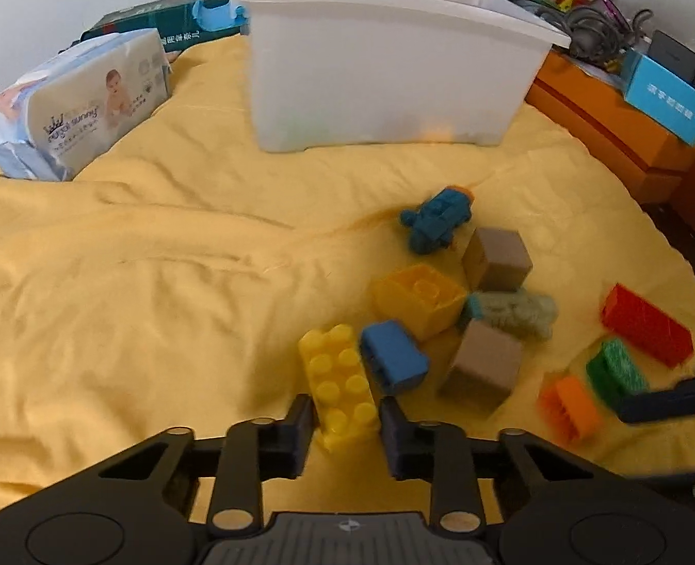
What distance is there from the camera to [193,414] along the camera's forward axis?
5.91 inches

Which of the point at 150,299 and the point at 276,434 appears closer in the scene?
the point at 276,434

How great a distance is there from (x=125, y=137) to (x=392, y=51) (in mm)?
229

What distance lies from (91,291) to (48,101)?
0.159 m

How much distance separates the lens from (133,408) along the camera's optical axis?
0.146 meters

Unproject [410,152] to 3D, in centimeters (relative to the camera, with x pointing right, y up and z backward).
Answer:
(5.3, 11.0, -31.1)

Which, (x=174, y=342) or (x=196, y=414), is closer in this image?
(x=196, y=414)

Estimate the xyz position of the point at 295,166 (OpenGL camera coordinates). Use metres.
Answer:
(-0.038, 0.087, -0.279)

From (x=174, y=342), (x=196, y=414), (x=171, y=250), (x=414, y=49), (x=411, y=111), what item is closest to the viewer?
(x=196, y=414)

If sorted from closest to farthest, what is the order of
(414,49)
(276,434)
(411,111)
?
1. (276,434)
2. (414,49)
3. (411,111)

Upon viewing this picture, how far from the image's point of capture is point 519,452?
0.260 ft

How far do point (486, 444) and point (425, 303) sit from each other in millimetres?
97

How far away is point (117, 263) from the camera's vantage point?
7.67 inches

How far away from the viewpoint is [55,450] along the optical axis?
0.126 m

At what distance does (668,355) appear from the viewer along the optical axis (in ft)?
0.617

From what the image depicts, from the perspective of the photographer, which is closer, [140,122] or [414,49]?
[414,49]

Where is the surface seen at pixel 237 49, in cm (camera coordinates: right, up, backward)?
(-12.9, 28.2, -38.9)

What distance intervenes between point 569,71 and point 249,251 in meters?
0.437

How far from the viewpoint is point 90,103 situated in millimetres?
233

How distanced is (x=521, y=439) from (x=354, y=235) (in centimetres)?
16.5

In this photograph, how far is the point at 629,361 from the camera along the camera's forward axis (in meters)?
0.170

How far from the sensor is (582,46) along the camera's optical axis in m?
0.327

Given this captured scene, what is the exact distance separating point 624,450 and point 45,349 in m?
0.315
